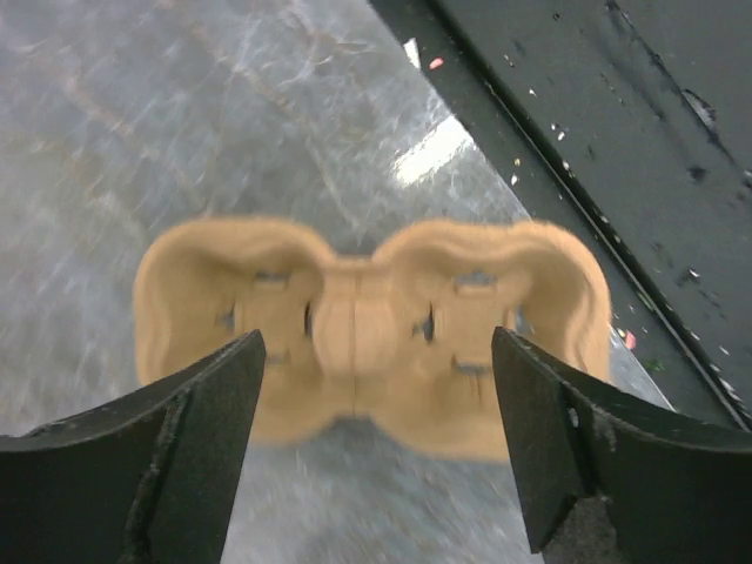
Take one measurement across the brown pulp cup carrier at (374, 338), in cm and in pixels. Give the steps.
Actual size: about 21.2 cm
Edges: (136, 335), (609, 341)
Size in the image = sqrt((609 - 136)^2 + (341 - 335)^2) = 473 px
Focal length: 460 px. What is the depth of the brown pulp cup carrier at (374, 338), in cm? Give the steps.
Distance = focal length * actual size / size in the image = 460 * 21.2 / 473 = 20.6 cm
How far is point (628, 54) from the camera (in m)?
0.214
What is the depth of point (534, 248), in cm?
19.0
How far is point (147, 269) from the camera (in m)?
0.213
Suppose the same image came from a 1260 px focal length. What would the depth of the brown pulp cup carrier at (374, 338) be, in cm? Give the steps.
Distance = focal length * actual size / size in the image = 1260 * 21.2 / 473 = 56.5 cm
